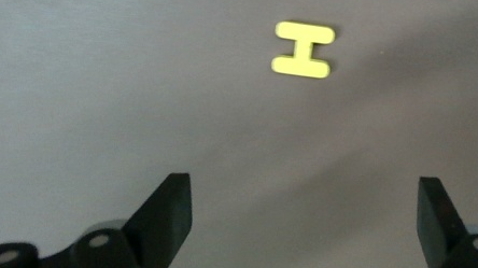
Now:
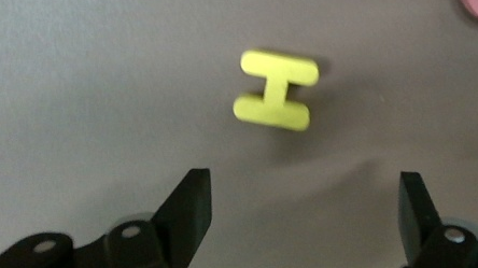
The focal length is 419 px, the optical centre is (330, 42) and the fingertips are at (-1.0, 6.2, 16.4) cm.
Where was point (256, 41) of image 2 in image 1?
[287, 14]
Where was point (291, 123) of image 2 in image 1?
[315, 73]
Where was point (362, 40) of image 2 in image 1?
[365, 8]
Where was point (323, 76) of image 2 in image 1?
[338, 37]
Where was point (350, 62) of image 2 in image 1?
[357, 26]
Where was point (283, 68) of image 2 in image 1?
[308, 33]
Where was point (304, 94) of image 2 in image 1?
[323, 51]
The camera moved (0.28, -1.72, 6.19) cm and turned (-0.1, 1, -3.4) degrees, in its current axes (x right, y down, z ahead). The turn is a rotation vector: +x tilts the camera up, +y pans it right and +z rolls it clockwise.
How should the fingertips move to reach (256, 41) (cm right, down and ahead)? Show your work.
Same point in image 1: (287, 14)
Lens distortion: small
Without the rotation = (287, 14) rotated by (0.1, -1, 3.4) degrees = (281, 10)
Shift in y = 10 - 41 = -31 px
Pixels from centre = 10 - 42 = -32 px
Depth = (focal length × move down - pixels from centre × move ahead) / shift = (419 × (-1.72) - (-32) × 6.19) / (-31) = (-720.68 - (-198.08)) / (-31) = -522.6 / (-31) = 16.9 cm
Right of the camera = (x - centre x) × depth / focal length = (256 - 330) × 16.9 / 419 = -3.0 cm
Down from the camera = (y - centre y) × depth / focal length = (41 - 42) × 16.9 / 419 = 0.0 cm
From the fingertips = (right, down, depth) - fingertips = (-3.0, 0.0, 16.9) - (-1.0, 6.2, 16.4) = (-2.0, -6.2, 0.5) cm
If I closed now, would that point be between the fingertips? no
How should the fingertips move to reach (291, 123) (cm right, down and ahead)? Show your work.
Same point in image 1: (315, 73)
Lens distortion: small
Without the rotation = (315, 73) rotated by (0.1, -1, 3.4) degrees = (306, 71)
Shift in y = 71 - 123 = -52 px
Pixels from centre = 71 - 42 = 29 px
Depth = (focal length × move down - pixels from centre × move ahead) / shift = (419 × (-1.72) - 29 × 6.19) / (-52) = (-720.68 - 179.51) / (-52) = -900.19 / (-52) = 17.3 cm
Right of the camera = (x - centre x) × depth / focal length = (291 - 330) × 17.3 / 419 = -1.6 cm
Down from the camera = (y - centre y) × depth / focal length = (123 - 42) × 17.3 / 419 = 3.3 cm
From the fingertips = (right, down, depth) - fingertips = (-1.6, 3.3, 17.3) - (-1.0, 6.2, 16.4) = (-0.6, -2.9, 0.9) cm
If I closed now, would that point be between the fingertips? no
